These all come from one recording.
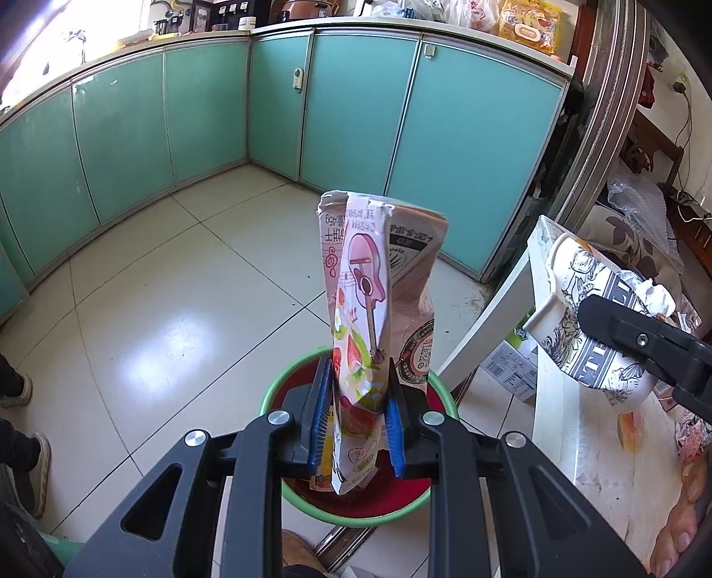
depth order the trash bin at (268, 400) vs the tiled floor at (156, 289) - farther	The tiled floor.
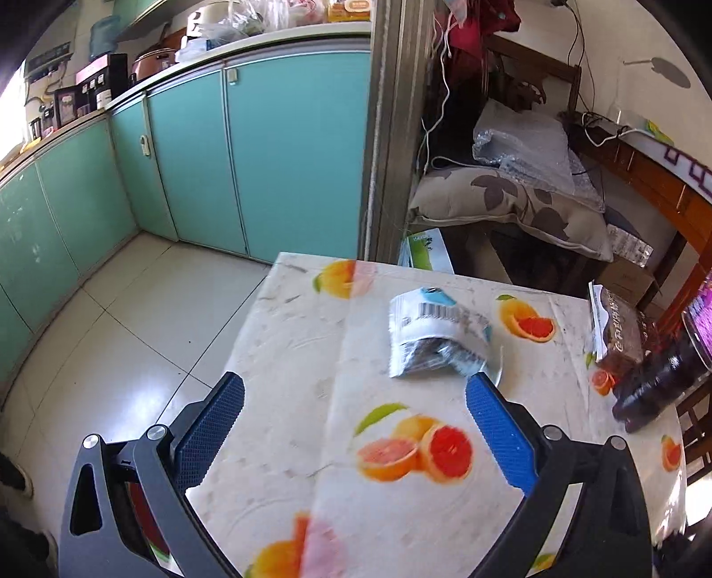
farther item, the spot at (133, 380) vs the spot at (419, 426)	The spot at (133, 380).
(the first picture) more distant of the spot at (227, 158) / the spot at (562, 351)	The spot at (227, 158).
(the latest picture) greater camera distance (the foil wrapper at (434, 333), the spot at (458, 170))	The spot at (458, 170).
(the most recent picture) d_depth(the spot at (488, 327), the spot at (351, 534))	0.085 m.
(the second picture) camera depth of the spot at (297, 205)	0.710 m.
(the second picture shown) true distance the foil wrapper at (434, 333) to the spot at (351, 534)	0.139 m.
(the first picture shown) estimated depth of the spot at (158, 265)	0.717 m.
